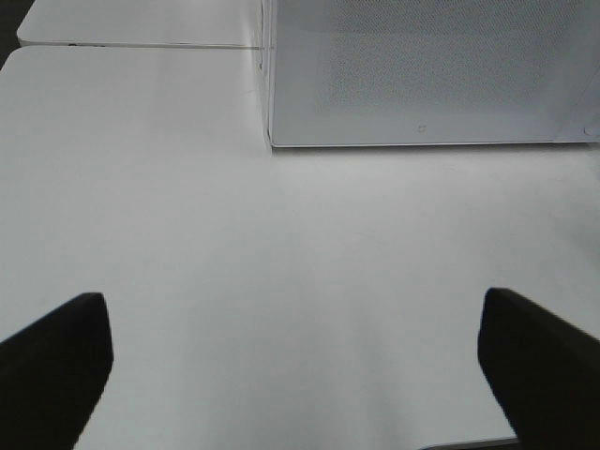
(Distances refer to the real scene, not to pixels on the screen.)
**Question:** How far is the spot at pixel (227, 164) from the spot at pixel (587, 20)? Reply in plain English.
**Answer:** I'd say 0.389 m.

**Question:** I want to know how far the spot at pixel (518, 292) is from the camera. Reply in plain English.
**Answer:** 0.426 m from the camera.

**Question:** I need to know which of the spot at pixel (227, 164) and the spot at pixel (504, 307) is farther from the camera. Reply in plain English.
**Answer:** The spot at pixel (227, 164) sits farther back.

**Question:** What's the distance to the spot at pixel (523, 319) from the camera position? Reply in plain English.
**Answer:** Depth: 0.102 m.

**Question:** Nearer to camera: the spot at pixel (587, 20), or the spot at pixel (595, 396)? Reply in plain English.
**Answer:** The spot at pixel (595, 396) is nearer.

